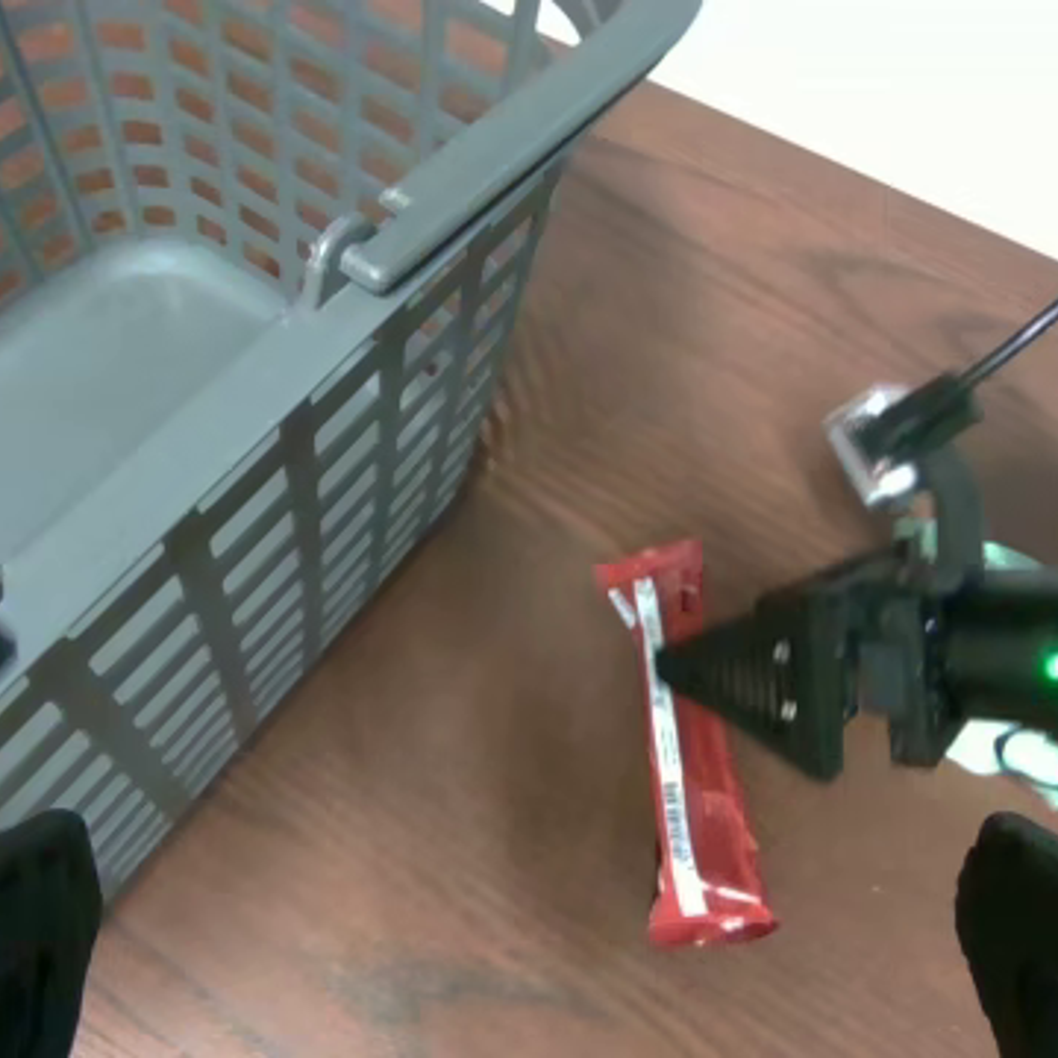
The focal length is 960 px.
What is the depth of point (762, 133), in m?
0.641
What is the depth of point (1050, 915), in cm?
8.0
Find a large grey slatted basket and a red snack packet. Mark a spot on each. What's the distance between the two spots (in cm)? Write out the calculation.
Large grey slatted basket: pixel (54, 265), depth ≈ 47.9 cm
Red snack packet: pixel (706, 909), depth ≈ 37.6 cm
Difference across the image ≈ 42.0 cm
Depth difference = 47.9 − 37.6 = 10.3 cm
Straight-line distance = √(difference across the image² + depth difference²) = √(42.0² + 10.3²) = 43.2 cm
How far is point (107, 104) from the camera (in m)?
0.426
